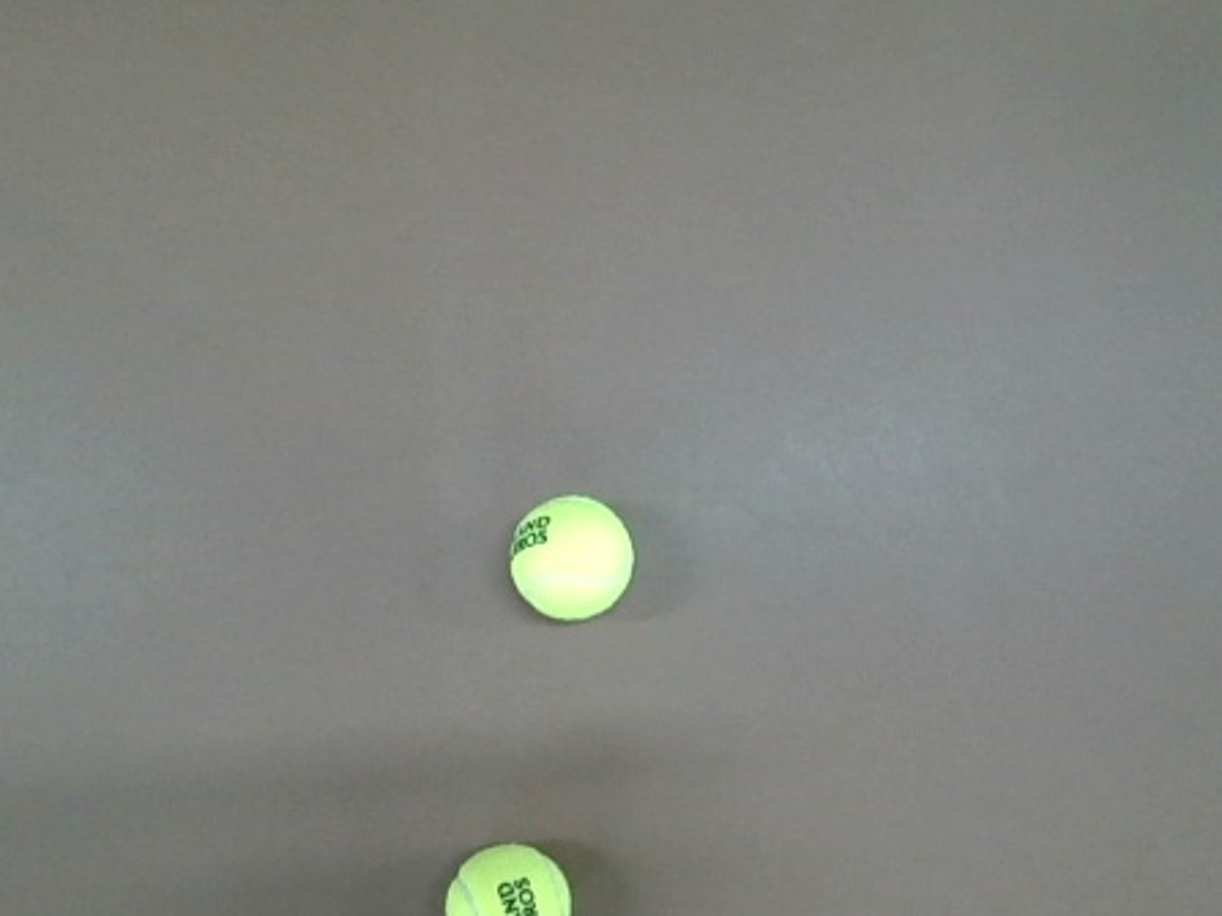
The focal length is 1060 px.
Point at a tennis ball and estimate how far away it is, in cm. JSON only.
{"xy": [507, 909], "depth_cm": 55.5}
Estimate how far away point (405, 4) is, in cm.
62.9
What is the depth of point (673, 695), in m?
0.62
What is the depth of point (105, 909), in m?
0.62
